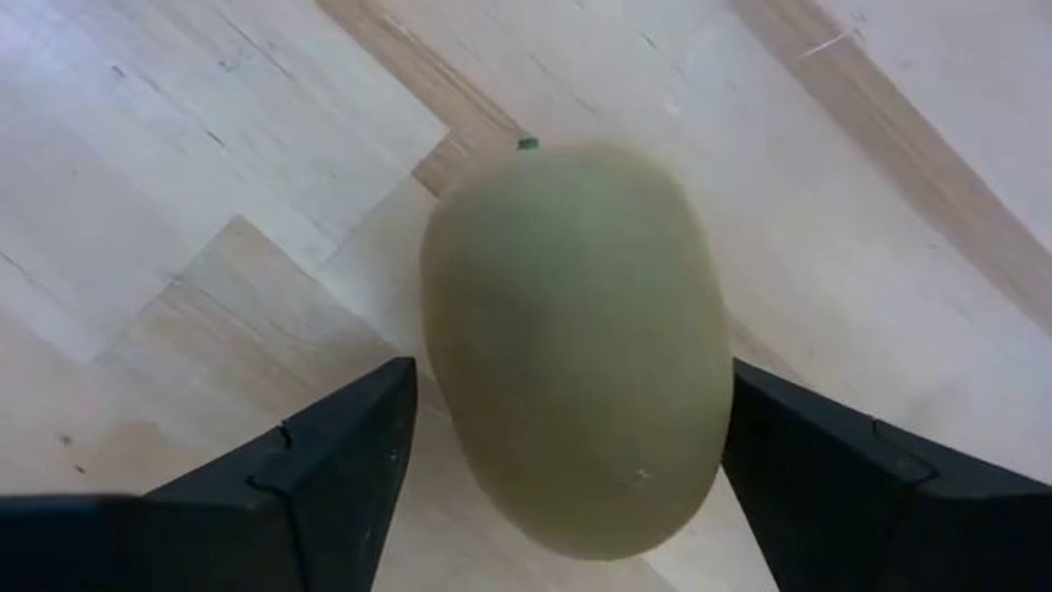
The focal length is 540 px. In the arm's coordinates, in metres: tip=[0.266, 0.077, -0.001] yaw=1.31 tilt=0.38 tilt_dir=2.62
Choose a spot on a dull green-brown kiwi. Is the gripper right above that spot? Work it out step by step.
Dull green-brown kiwi: at (576, 328)
Spot straight below the gripper: (575, 384)
Error right in the image ≈ -0.007 m
Error up in the image ≈ 0.014 m
Image right, in the arm's axes = (cos(yaw), sin(yaw)) = (cos(1.31), sin(1.31)) = (0.258, 0.966)
Image up, in the arm's axes = (-sin(yaw), cos(yaw)) = (-0.966, 0.258)
Move = error right * image right + error up * image up = -0.007 * (0.258, 0.966) + 0.014 * (-0.966, 0.258) = (-0.015, -0.003) m
Target = tip + move = (0.266, 0.077) + (-0.015, -0.003) = (0.251, 0.074) m
Length of the move = sqrt((-0.015)^2 + (-0.003)^2) = 0.015 m
Lined up (within 0.02 m)? 0.015 < 0.02, so yes
